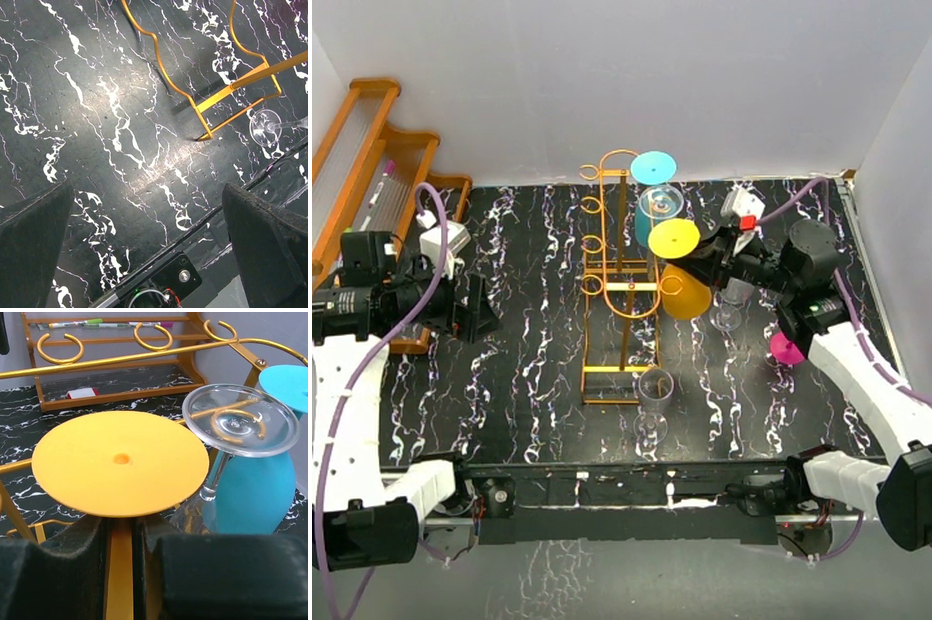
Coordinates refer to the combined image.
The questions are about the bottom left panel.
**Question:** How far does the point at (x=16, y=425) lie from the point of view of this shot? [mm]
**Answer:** Looks like 593 millimeters.

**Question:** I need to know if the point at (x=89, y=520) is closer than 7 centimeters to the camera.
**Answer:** No.

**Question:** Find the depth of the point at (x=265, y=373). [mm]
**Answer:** It's 203 millimeters away.

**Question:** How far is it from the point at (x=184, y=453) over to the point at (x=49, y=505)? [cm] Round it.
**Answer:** Somewhere around 42 centimeters.

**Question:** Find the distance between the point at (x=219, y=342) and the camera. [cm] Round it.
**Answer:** The camera is 23 centimeters from the point at (x=219, y=342).

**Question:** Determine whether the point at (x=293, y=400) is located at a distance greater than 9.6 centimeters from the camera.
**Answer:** Yes.

